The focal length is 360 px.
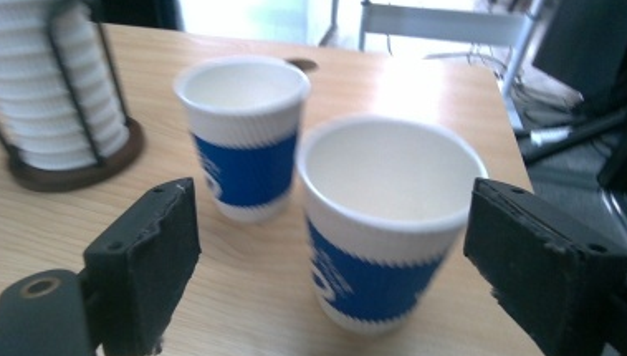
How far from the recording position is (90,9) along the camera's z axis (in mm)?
244

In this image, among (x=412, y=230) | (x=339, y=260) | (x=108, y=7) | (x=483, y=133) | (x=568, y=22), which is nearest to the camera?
(x=412, y=230)

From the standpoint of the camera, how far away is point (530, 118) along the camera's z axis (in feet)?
5.39

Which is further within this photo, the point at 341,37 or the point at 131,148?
the point at 341,37

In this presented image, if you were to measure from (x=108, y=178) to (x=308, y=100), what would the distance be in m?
0.22

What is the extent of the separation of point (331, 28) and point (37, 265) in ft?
7.88

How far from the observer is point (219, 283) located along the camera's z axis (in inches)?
8.35

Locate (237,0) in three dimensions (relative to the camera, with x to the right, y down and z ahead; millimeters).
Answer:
(-378, -878, 1761)

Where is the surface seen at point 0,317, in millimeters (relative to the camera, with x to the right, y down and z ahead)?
(-46, 20, 51)

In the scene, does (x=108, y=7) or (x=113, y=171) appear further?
(x=108, y=7)

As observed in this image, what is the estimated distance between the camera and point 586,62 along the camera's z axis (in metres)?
1.58

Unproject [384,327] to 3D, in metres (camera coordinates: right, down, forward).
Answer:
(0.036, 0.076, 0.185)

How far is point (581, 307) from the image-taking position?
0.208 feet

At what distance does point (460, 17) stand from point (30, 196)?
70.96 inches

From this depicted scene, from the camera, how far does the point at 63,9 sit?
217 mm

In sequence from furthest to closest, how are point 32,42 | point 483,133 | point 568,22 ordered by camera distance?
1. point 568,22
2. point 483,133
3. point 32,42

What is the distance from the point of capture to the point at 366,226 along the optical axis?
0.13 meters

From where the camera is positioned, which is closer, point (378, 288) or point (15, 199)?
point (378, 288)

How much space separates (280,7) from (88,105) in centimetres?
168.1

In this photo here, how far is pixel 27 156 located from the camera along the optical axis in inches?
10.53

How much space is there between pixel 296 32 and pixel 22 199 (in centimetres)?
172.5

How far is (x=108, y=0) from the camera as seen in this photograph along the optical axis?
142.9 cm

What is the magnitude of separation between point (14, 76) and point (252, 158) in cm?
16.7
